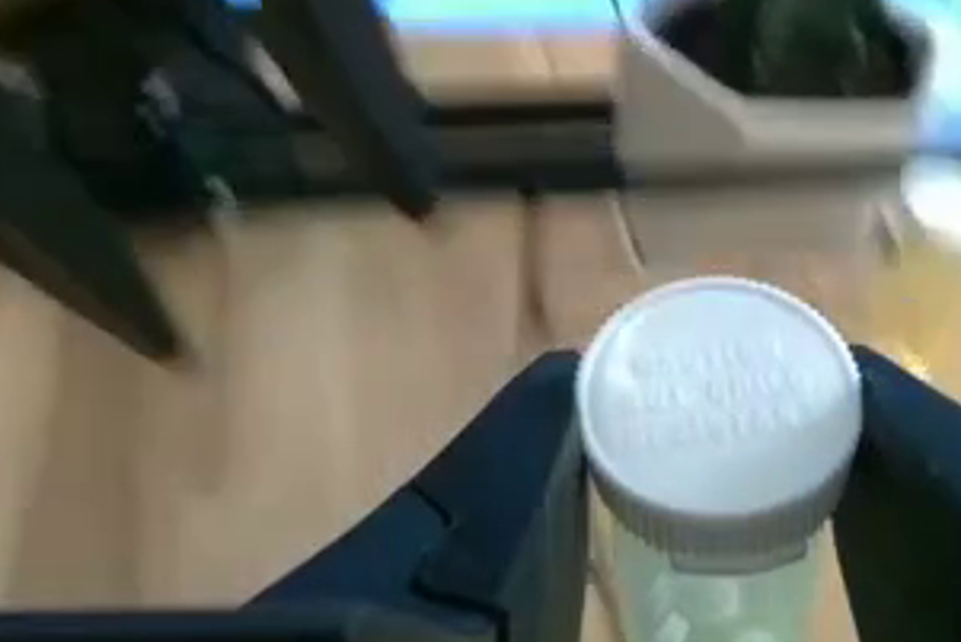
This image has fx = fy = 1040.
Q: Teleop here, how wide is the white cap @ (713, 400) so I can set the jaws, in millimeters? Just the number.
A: 25
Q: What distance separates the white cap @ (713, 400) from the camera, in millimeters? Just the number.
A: 91
